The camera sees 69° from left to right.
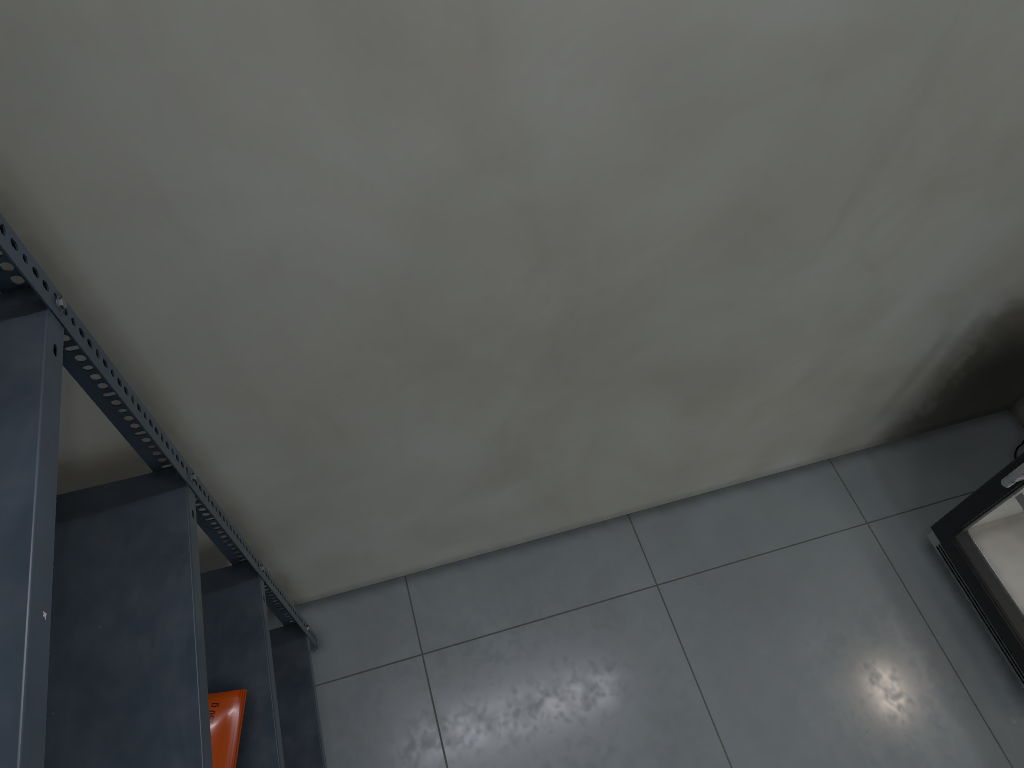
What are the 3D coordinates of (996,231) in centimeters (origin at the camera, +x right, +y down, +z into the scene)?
(96.4, -30.4, 147.5)

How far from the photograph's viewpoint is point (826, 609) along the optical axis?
2042 mm

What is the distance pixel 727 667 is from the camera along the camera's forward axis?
1953mm

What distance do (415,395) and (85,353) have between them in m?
0.60

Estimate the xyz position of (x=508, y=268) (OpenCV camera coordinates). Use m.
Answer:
(-0.005, -0.178, 1.144)

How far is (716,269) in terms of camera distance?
130.5cm

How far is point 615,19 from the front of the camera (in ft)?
2.78

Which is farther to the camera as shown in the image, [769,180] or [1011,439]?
[1011,439]

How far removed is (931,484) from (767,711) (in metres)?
0.90

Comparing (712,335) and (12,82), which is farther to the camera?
(712,335)

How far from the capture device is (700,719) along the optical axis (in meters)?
1.88

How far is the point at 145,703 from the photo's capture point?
0.96 meters

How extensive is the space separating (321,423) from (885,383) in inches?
57.35

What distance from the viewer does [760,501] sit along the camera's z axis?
2219 mm

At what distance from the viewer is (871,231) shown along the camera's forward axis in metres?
1.35

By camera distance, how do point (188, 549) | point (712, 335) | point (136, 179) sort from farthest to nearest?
point (712, 335), point (188, 549), point (136, 179)

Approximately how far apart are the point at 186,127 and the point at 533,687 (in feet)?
5.22

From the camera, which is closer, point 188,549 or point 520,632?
point 188,549

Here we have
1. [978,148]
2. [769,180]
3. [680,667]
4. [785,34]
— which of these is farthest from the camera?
[680,667]

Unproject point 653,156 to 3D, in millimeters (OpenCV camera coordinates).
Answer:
(198, -319, 1039)

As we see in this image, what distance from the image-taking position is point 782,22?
917 millimetres

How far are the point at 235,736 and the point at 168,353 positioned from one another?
690mm

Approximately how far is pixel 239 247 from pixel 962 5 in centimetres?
100.1
